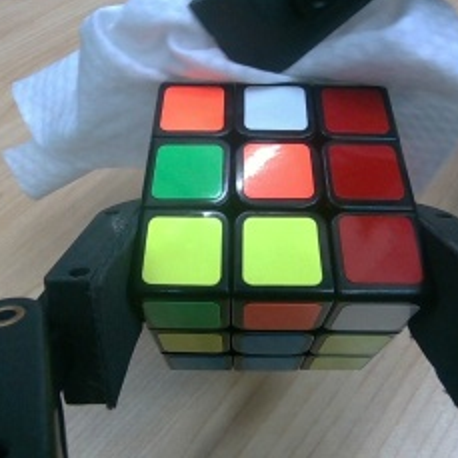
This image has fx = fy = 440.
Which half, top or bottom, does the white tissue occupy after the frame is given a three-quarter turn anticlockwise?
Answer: bottom
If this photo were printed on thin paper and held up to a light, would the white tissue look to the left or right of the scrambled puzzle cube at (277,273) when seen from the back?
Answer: left
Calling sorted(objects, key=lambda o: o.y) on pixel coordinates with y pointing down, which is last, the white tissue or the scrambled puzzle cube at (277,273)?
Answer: the scrambled puzzle cube
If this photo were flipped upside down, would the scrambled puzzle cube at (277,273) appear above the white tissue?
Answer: yes
